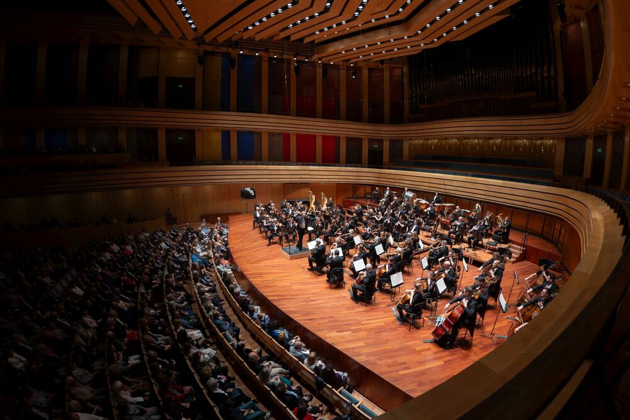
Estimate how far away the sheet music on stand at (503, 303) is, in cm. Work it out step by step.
Endpoints: (500, 292), (505, 312)
Physical size: about 33.3 cm
Apparent size = sqrt((505 - 500)^2 + (312 - 292)^2) = 21 px
Focal length: about 370 px
Distance from the camera = focal length * physical size / apparent size = 370 * 33.3 / 21 = 586.7 cm
